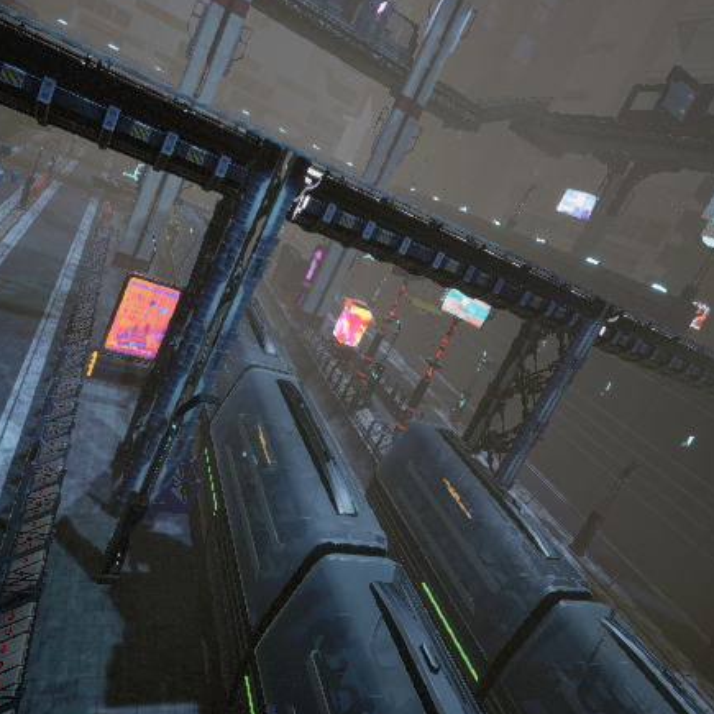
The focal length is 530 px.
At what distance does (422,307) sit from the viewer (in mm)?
47940

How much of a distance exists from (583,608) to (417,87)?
3429cm

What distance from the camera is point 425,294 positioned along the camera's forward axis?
2062 inches

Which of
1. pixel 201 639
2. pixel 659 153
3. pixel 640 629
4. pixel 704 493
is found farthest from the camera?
pixel 659 153

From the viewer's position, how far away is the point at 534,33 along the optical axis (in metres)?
68.6

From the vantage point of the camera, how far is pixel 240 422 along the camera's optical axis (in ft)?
56.7

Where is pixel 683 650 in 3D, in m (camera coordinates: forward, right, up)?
(24.57, 14.17, -12.49)

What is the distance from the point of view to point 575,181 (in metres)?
61.4

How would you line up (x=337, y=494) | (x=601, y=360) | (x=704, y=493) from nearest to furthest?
1. (x=337, y=494)
2. (x=704, y=493)
3. (x=601, y=360)

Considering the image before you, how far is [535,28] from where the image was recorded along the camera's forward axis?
6832cm

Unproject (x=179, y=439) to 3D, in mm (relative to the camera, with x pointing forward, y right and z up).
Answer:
(16047, -5271, -2318)

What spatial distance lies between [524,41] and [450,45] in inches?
1684

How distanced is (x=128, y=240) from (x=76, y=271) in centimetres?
431

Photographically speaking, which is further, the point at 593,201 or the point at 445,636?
the point at 593,201

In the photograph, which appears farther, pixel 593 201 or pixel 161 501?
pixel 593 201

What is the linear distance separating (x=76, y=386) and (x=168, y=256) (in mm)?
21353

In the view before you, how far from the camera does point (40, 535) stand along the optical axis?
13987 millimetres

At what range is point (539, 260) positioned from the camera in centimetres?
4110

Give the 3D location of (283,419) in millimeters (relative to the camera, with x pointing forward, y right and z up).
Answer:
(18412, -2527, -2001)

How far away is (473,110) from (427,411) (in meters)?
23.7

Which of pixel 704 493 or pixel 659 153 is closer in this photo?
pixel 704 493

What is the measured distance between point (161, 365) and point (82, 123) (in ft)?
24.1

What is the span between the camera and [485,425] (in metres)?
23.5
